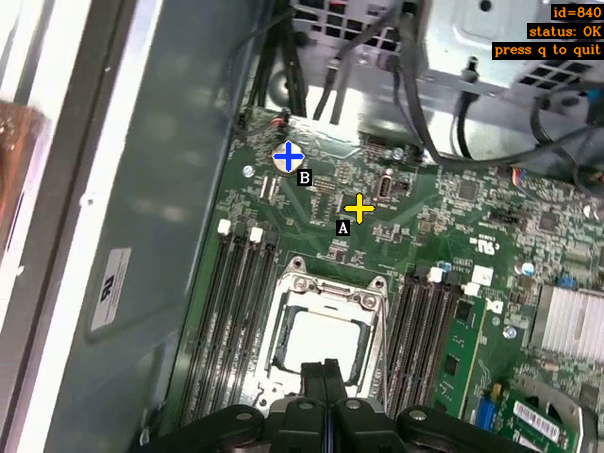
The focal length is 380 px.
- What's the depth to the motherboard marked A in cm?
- 25.0 centimeters
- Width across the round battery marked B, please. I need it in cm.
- 2.1 centimeters
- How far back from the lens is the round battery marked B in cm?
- 24.5 centimeters
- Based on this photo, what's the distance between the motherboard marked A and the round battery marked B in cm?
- 5.8 centimeters
